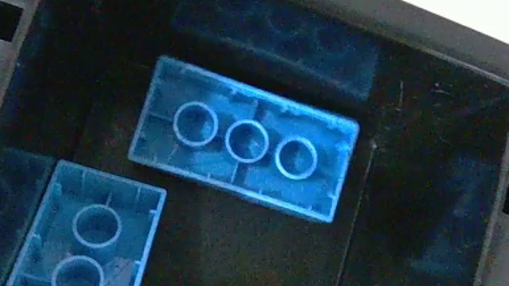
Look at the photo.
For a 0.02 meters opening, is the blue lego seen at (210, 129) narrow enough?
no

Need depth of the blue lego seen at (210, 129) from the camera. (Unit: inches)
~6.1 inches

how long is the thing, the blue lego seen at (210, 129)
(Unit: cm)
~6.3 centimeters

